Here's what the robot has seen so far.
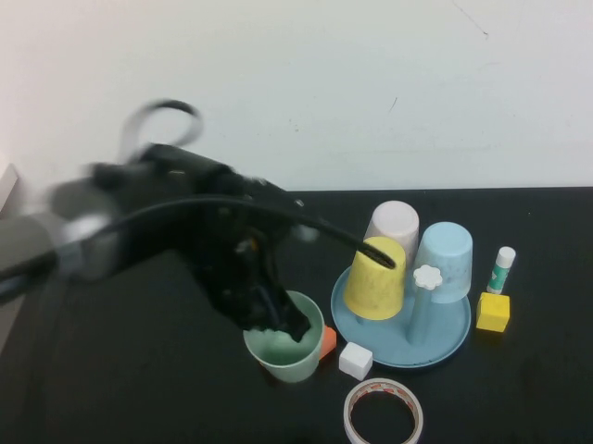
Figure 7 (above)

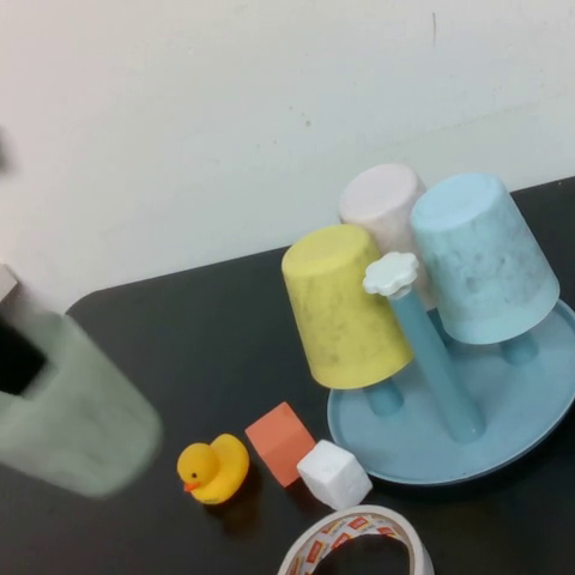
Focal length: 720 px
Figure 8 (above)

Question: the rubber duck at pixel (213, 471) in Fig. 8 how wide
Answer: Probably around 1.7 inches.

